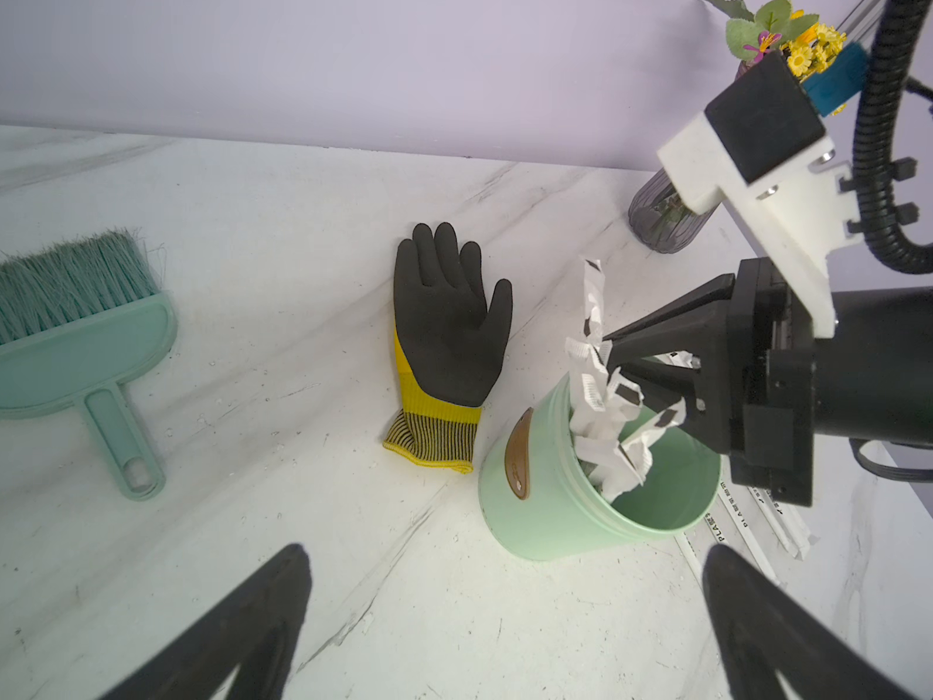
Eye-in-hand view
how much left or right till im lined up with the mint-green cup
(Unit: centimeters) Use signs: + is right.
+2.4

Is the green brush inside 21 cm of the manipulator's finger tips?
no

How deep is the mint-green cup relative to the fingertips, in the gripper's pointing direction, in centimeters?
11.1

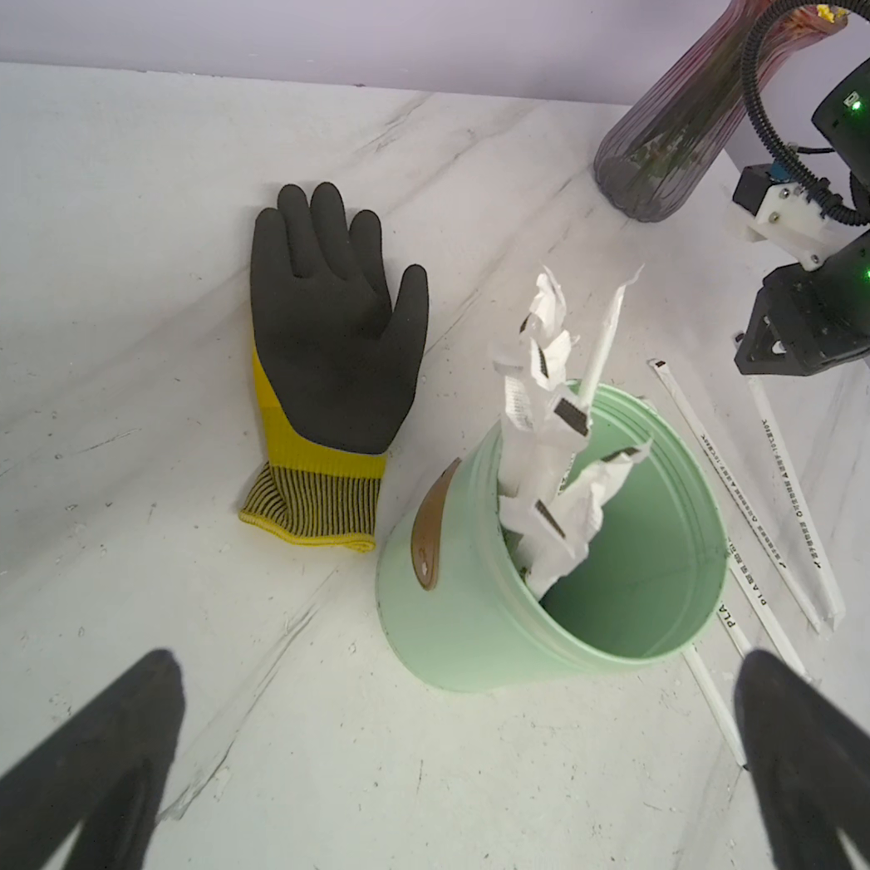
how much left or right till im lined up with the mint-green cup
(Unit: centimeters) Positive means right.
+0.2

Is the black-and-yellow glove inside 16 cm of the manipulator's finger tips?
no

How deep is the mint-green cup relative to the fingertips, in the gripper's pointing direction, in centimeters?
9.3

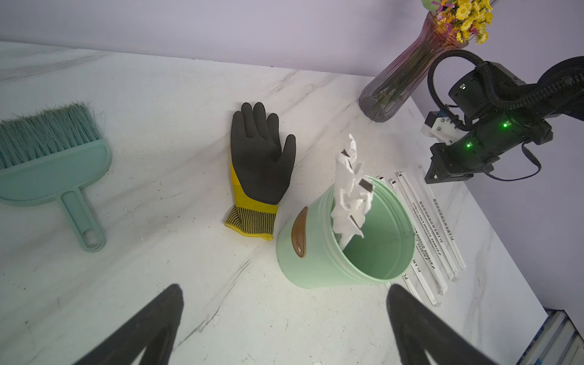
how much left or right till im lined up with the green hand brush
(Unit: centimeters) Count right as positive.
-29.1

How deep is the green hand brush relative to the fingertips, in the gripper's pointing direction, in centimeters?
18.1

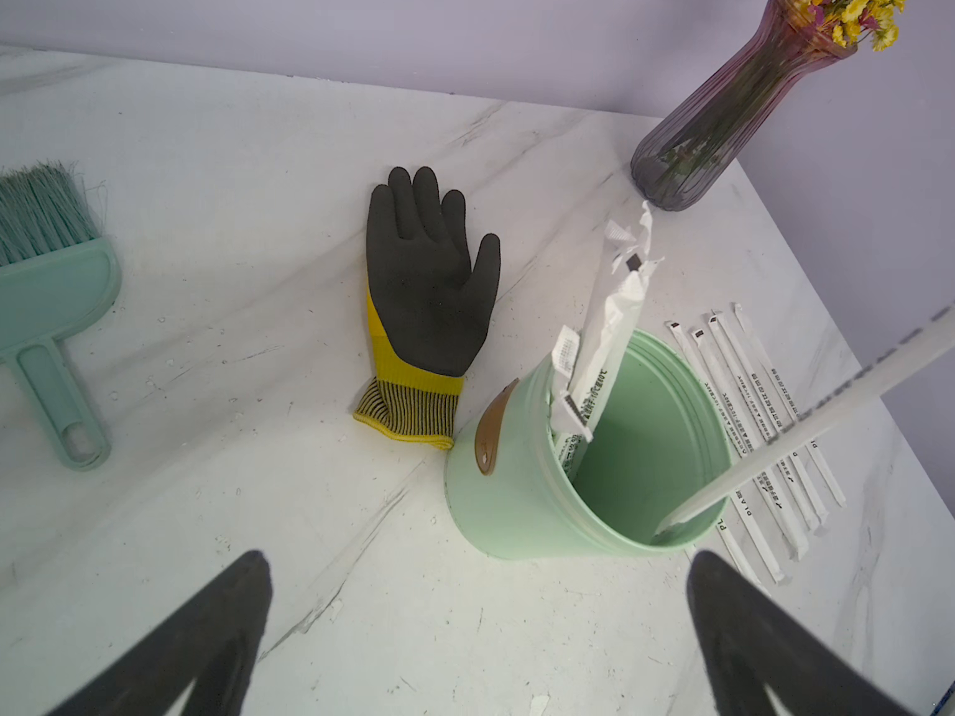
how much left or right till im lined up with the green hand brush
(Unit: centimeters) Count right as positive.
-29.4

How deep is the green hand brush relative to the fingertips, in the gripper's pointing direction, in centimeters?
18.7

